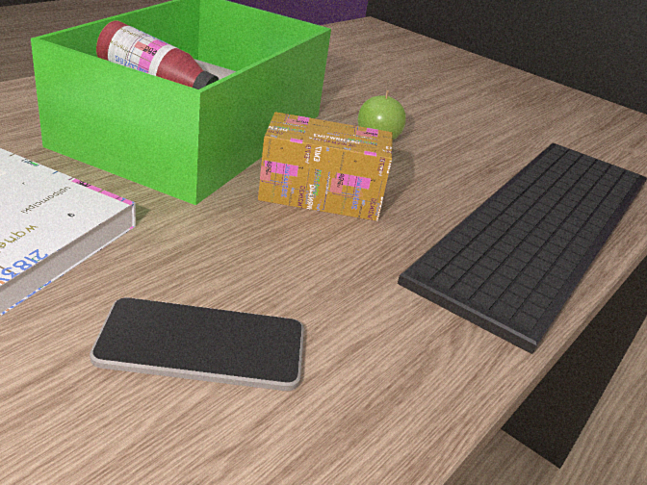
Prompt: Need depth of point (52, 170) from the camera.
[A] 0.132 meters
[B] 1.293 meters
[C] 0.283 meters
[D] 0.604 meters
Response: [D] 0.604 meters

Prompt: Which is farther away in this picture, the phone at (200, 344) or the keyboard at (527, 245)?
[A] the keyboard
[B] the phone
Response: [A] the keyboard

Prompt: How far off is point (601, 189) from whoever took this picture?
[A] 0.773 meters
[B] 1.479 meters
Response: [A] 0.773 meters

